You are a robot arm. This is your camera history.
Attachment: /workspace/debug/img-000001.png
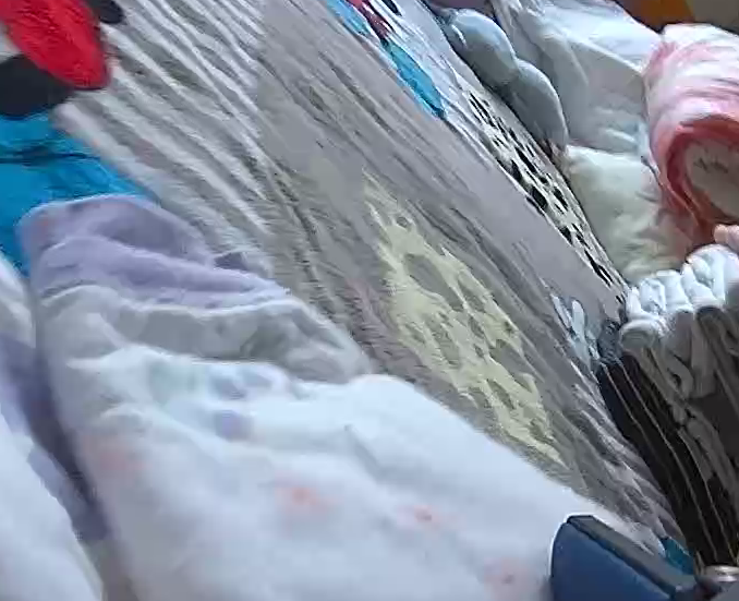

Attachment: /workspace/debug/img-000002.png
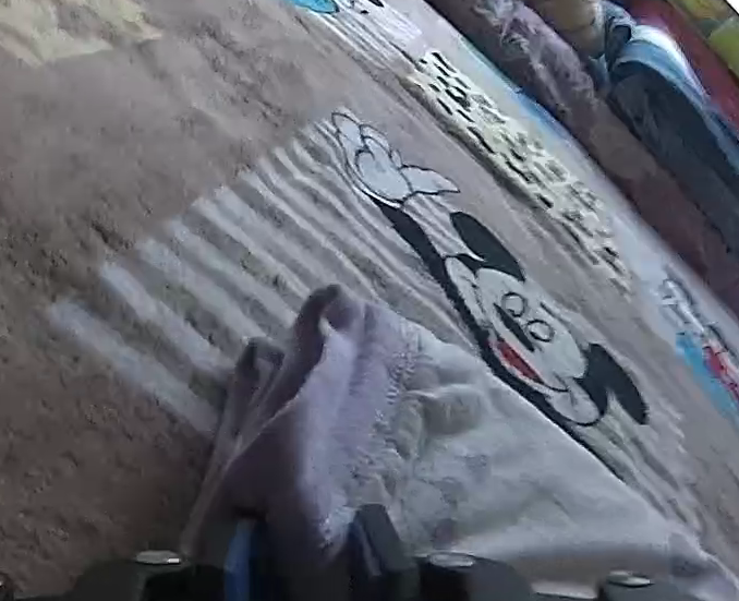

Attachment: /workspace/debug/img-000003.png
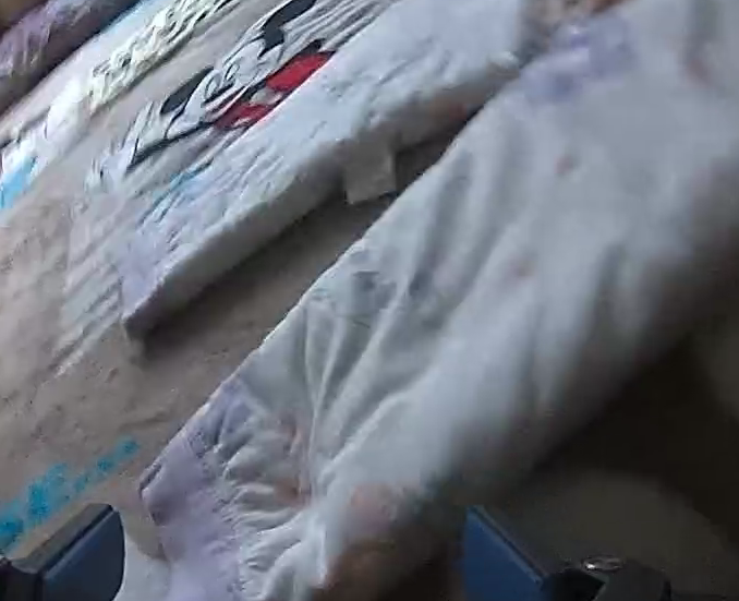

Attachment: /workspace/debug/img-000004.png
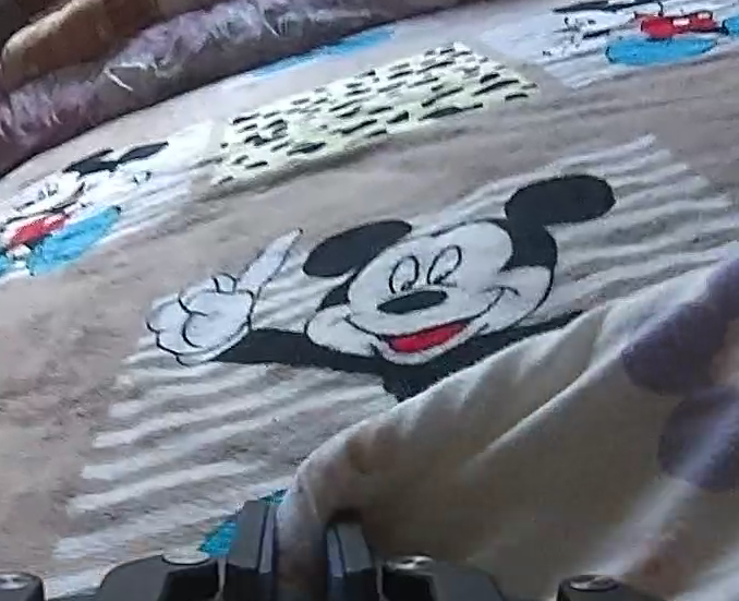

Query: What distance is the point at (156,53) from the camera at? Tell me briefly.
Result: Around 110.2 centimetres.
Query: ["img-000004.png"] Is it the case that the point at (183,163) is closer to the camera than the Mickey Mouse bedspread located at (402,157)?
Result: No.
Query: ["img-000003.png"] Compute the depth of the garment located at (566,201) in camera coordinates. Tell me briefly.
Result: Depth: 20.2 centimetres.
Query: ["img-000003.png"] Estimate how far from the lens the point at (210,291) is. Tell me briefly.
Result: 32.0 centimetres or so.
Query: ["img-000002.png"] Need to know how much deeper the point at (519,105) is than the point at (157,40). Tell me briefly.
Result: Close to 64.6 centimetres.
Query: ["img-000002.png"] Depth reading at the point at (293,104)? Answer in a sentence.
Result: The camera is 40.0 centimetres from the point at (293,104).
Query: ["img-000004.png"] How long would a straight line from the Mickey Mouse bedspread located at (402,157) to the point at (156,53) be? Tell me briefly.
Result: Close to 72.1 centimetres.
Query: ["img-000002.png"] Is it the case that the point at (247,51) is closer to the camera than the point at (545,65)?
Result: Yes.
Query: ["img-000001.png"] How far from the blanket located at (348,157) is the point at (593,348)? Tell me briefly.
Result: Approximately 31.0 centimetres.
